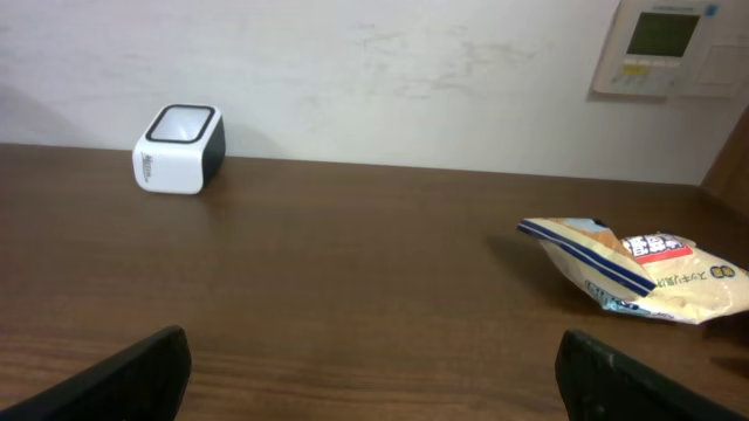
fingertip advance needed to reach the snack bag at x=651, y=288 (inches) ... 6
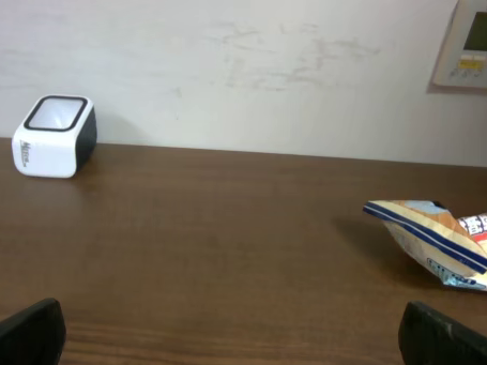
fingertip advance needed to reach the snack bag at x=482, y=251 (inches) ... 7
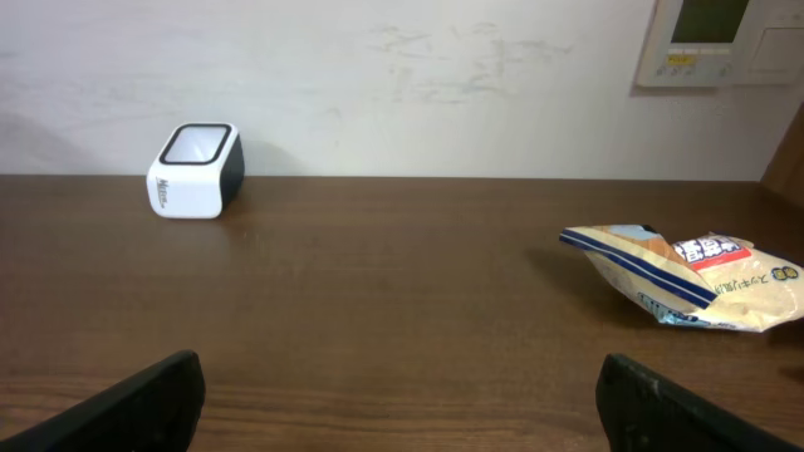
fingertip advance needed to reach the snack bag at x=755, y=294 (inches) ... 8
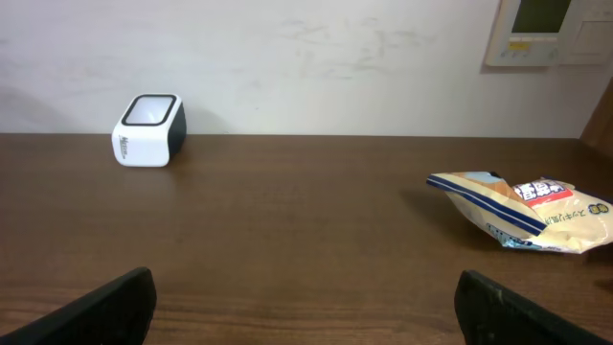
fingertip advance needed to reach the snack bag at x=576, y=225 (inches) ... 8
